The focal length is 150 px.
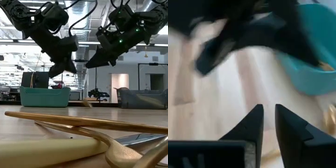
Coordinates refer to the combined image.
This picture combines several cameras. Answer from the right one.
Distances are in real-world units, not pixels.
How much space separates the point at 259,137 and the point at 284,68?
26.2cm

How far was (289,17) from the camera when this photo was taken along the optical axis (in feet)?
0.384

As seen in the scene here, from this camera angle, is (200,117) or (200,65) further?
(200,117)

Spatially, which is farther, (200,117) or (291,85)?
(291,85)

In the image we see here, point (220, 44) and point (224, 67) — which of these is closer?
point (220, 44)

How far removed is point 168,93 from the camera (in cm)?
30.2

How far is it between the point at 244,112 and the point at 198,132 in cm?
8.2

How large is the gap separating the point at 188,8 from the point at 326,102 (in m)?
0.268

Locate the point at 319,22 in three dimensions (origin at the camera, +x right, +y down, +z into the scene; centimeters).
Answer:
(16.5, -15.0, 36.2)

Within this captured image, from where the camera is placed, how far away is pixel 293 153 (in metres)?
0.068

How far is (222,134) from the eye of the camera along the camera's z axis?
0.806ft

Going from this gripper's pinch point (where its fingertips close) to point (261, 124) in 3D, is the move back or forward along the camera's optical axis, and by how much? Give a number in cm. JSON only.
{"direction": "back", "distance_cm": 3.3}

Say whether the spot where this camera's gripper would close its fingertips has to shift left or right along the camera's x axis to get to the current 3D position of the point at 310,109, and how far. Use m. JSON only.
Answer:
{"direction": "right", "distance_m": 0.091}

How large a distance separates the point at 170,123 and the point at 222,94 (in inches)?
4.00

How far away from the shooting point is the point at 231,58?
1.181ft

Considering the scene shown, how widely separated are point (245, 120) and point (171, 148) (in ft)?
0.153

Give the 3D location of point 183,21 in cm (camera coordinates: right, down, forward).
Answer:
(-4.0, -3.7, 8.9)

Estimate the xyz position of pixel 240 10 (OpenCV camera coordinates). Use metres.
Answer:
(-0.010, -0.060, 0.124)

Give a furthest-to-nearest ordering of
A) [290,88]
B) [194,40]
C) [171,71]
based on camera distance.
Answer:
[194,40] > [171,71] > [290,88]

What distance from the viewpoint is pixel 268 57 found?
0.357m

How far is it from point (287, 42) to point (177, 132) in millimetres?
226

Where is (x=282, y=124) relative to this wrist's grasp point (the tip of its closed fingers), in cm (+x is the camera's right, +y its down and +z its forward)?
(0.3, 0.4, -2.6)

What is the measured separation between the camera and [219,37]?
0.465ft

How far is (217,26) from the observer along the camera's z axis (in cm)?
45.0

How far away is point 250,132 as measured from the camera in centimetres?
6.5

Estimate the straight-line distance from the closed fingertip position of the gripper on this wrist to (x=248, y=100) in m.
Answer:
0.177

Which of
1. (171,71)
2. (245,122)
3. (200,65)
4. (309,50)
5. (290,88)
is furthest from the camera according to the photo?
(171,71)
